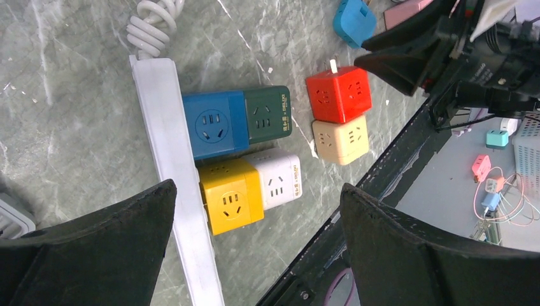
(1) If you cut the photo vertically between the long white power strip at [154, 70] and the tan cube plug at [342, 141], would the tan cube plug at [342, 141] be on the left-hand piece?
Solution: no
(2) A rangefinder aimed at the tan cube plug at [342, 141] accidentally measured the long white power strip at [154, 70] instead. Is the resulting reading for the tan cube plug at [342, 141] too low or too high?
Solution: too low
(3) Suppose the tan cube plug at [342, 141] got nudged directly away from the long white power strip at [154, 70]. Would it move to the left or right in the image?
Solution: right
